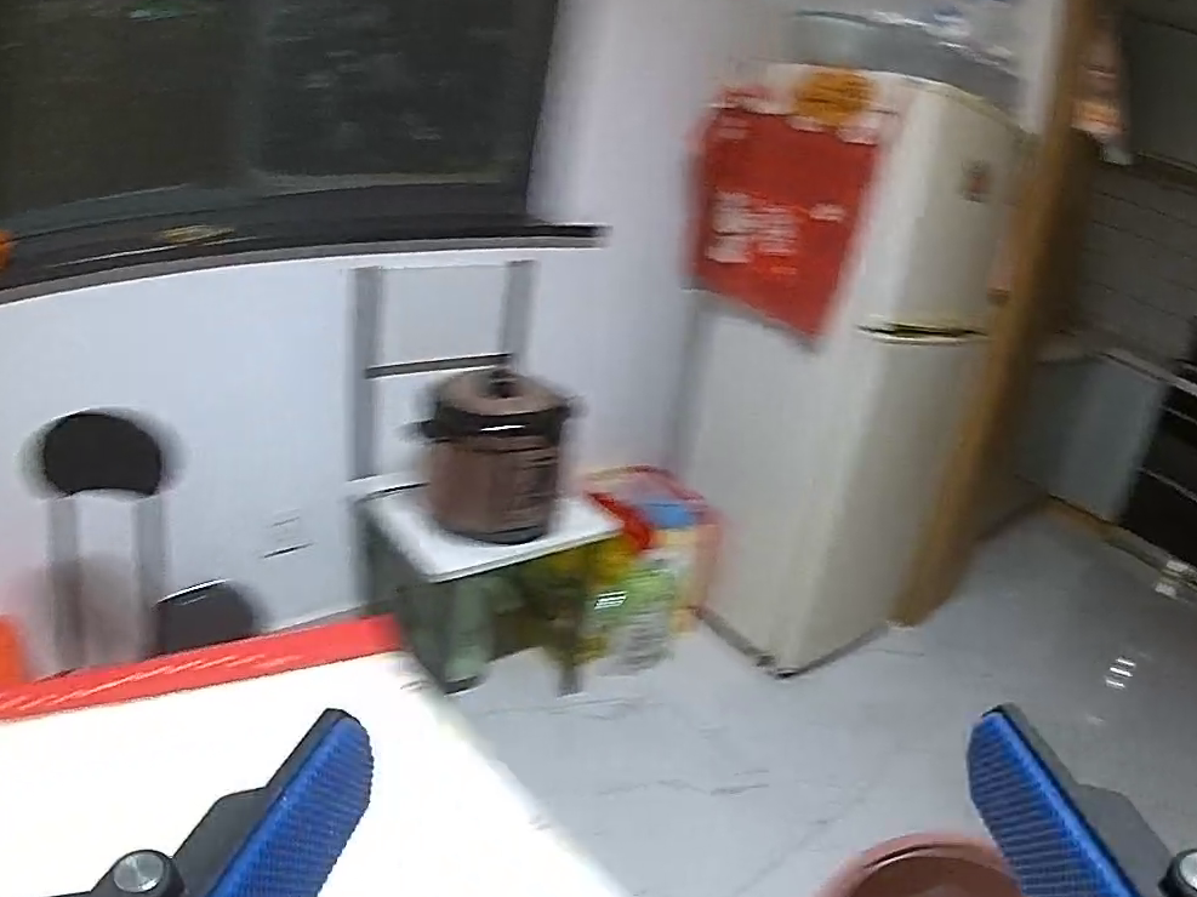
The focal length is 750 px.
[request] Slicing the image top to bottom at a point between the black chair at [104, 453] and the brown cooker at [497, 473], would the brown cooker at [497, 473] be in the left or right half?
A) right
B) left
[reply] A
[request] Of the black chair at [104, 453] or the brown cooker at [497, 473], which would a right-moving sweep hit last?
A) the brown cooker
B) the black chair
[reply] A
[request] Does the right side of the frame lie nearer to the fridge at [867, 412] than the left side does?
A) no
B) yes
[reply] B
